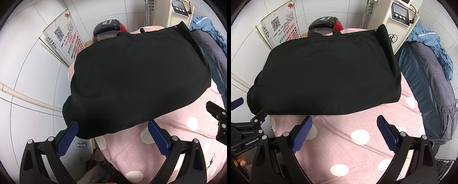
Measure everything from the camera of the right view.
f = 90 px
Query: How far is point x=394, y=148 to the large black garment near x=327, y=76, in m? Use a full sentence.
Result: Point x=394, y=148 and the large black garment near x=327, y=76 are 0.19 meters apart.
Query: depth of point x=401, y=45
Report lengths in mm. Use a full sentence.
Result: The z-distance from the camera to point x=401, y=45 is 723 millimeters.
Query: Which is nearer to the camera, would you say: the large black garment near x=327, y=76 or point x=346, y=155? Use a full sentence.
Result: Between the large black garment near x=327, y=76 and point x=346, y=155, the lens is nearest to the large black garment near x=327, y=76.
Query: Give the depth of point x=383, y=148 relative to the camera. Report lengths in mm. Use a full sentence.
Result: Seen from the camera, point x=383, y=148 lies at a depth of 265 millimeters.
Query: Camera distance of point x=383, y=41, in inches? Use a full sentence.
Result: Point x=383, y=41 appears at a camera distance of 11 inches.
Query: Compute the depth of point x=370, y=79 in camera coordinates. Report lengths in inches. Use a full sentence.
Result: Point x=370, y=79 has a depth from the camera of 9 inches.
